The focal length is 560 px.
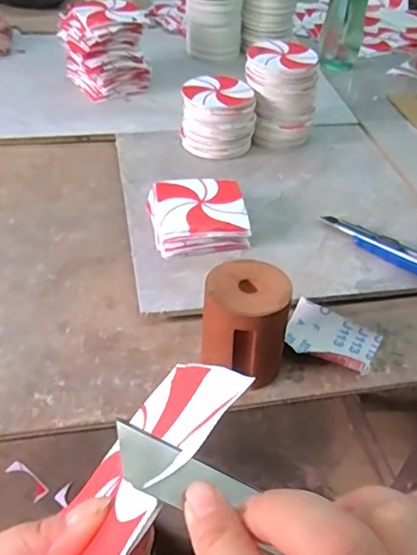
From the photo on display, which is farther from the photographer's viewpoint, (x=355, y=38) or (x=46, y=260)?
(x=355, y=38)

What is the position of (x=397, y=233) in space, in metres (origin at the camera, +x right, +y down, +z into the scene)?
(0.238, -0.055, 0.707)

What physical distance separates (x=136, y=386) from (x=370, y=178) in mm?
469

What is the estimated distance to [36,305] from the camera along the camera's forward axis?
2.005 feet

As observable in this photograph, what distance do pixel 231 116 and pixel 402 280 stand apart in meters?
0.329

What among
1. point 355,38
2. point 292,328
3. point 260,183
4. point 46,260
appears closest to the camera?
point 292,328

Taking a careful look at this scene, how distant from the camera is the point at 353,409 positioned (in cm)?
124.0

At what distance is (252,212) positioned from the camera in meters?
0.720

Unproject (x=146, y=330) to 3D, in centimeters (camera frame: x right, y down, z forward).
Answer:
(-6.6, 5.7, 59.0)

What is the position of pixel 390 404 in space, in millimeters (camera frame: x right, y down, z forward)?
(413, 290, 1253)

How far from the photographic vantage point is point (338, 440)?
1239 millimetres

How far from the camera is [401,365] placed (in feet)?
1.849

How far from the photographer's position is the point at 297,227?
27.75 inches

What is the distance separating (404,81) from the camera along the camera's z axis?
1.072 m

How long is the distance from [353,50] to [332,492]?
2.904 ft

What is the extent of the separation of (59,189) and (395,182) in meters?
0.469

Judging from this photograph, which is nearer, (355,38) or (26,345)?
(26,345)

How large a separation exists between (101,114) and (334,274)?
504mm

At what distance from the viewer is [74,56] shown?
93.1cm

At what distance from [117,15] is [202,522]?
90.2cm

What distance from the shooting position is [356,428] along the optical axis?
122.1cm

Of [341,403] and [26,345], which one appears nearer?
[26,345]

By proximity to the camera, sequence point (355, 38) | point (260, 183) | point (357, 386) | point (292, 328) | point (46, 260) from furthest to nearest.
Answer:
1. point (355, 38)
2. point (260, 183)
3. point (46, 260)
4. point (292, 328)
5. point (357, 386)
